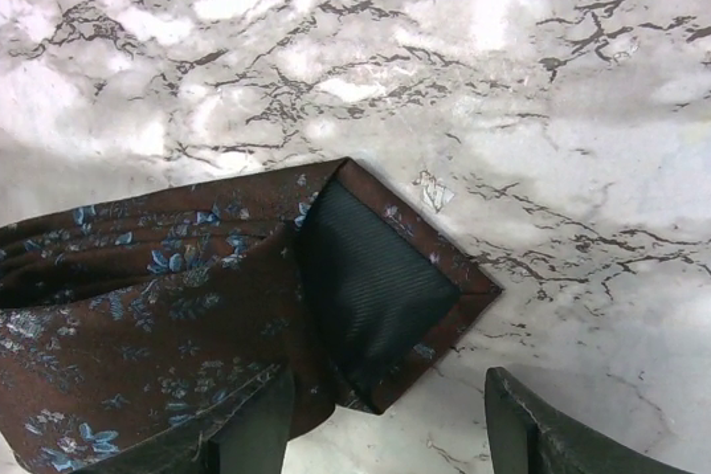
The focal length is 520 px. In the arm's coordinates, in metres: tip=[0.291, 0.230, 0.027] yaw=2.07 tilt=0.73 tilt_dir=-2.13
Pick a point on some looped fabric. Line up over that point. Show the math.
Looped fabric: at (139, 314)
Spot straight below the gripper: (405, 368)
Gap right in the image ≈ -0.047 m
Gap up in the image ≈ 0.025 m
Image right, in the arm's axes = (cos(yaw), sin(yaw)) = (cos(2.07), sin(2.07)) = (-0.479, 0.878)
Image up, in the arm's axes = (-sin(yaw), cos(yaw)) = (-0.878, -0.479)
Move = gap right × image right + gap up × image up = -0.047 × (-0.479, 0.878) + 0.025 × (-0.878, -0.479) = (0.001, -0.053) m
New position = tip + move = (0.291, 0.230) + (0.001, -0.053) = (0.292, 0.177) m
Length of the move = √(0.001² + (-0.053)²) = 0.053 m
Lined up before the move (within 0.02 m)? 0.053 ≥ 0.02, so no
